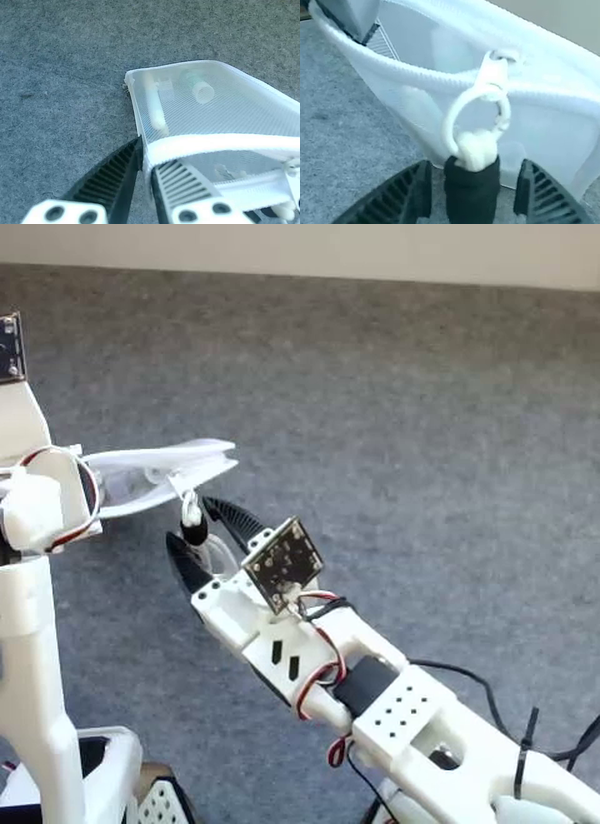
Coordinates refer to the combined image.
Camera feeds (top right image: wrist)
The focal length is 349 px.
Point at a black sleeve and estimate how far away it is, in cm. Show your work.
Location: (473, 193)
Edges: (445, 195), (498, 195)
Span in the image = 498 - 445 = 53 px
True span ≈ 1.7 cm
Distance from the camera = focal length × true span / span in the image = 349 × 1.7 / 53 = 11.2 cm
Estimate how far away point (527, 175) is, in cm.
11.8
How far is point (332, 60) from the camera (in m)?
0.469
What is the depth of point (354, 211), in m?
0.095
